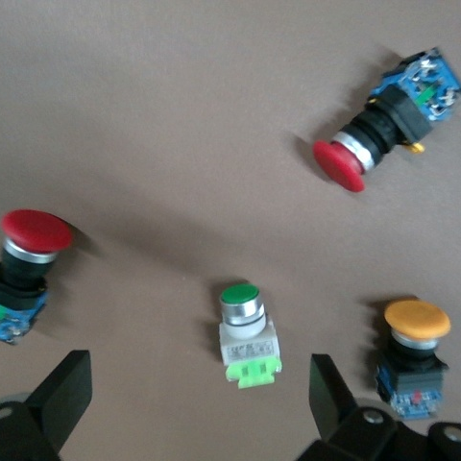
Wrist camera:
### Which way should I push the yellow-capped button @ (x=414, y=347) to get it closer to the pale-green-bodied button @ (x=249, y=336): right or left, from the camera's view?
left

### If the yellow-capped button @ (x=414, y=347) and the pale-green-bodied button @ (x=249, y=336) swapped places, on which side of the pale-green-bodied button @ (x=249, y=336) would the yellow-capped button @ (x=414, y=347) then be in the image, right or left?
left

